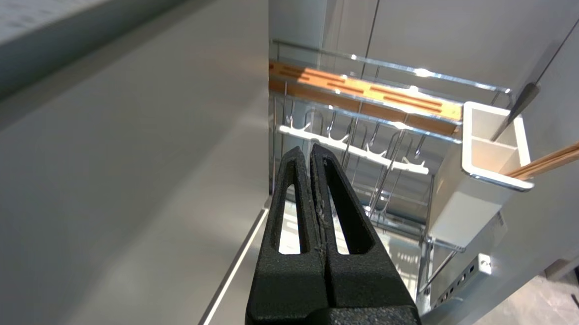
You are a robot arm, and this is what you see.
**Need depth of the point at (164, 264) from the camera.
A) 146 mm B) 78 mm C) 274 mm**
C)

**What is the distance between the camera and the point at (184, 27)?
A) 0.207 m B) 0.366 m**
A)

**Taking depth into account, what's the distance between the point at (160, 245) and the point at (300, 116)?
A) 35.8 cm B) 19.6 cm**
A)

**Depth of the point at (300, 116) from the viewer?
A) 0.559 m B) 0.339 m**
A)

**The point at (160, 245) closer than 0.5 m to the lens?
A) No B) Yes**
B)

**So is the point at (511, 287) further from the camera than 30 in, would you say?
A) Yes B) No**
B)

